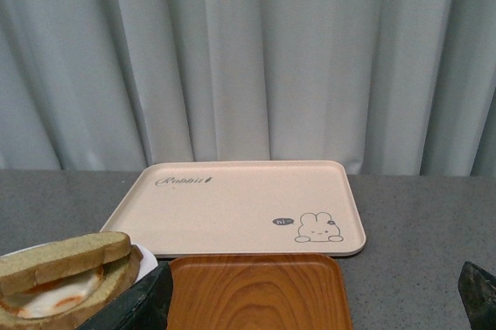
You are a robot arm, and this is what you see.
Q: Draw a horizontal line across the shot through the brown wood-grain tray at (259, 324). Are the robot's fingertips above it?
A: Yes
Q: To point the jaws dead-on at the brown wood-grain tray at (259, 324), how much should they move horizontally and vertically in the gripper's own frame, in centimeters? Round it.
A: Left 3 cm, down 24 cm
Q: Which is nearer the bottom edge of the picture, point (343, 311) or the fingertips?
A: Point (343, 311)
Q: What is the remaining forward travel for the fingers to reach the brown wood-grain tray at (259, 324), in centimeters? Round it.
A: Approximately 17 cm
